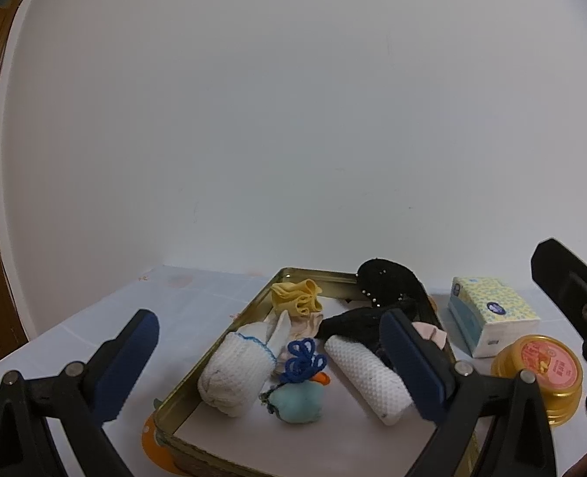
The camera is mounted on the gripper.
Of the surface at (424,343) and the surface at (241,184), the lower depth value goes to the surface at (424,343).
The surface at (480,355) and the surface at (424,343) are 253 millimetres apart.
The surface at (254,88) lies at roughly 384 millimetres from the camera.
